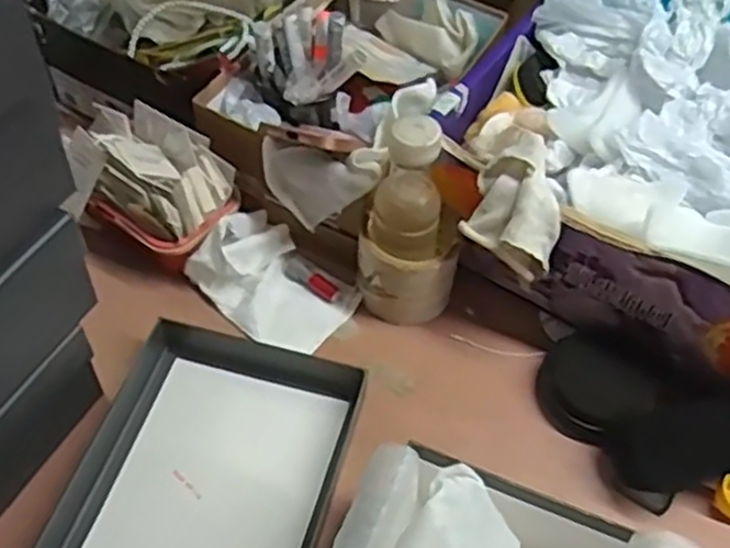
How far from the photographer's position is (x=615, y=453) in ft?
1.98

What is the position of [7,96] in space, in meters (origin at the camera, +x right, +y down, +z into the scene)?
(-0.186, -0.092, 0.420)

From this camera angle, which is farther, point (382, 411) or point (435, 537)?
point (382, 411)

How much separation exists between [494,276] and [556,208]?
13.3cm

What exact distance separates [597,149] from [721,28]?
7.06 inches

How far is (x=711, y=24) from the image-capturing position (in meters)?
0.71

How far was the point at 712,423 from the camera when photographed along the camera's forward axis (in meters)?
0.59

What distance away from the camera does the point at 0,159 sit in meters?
0.44

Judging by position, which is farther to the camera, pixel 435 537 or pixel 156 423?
pixel 156 423

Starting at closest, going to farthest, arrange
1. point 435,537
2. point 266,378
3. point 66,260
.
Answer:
1. point 435,537
2. point 66,260
3. point 266,378

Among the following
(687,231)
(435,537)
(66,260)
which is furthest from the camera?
(687,231)

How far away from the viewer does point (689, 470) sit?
600 millimetres

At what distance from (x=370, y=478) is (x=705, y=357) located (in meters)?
0.30

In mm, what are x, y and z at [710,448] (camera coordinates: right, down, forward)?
(267, 135, 598)

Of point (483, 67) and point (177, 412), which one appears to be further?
point (483, 67)

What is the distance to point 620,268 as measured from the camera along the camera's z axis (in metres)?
0.62

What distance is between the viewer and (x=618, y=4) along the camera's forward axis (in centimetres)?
72.7

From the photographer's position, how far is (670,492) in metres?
0.60

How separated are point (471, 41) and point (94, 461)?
53.5 centimetres

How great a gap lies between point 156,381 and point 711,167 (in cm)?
48.1

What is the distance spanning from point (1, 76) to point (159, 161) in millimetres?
301

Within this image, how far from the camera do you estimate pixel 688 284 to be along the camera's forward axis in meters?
0.59

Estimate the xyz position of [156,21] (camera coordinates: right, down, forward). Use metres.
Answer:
(-0.201, -0.244, 0.777)
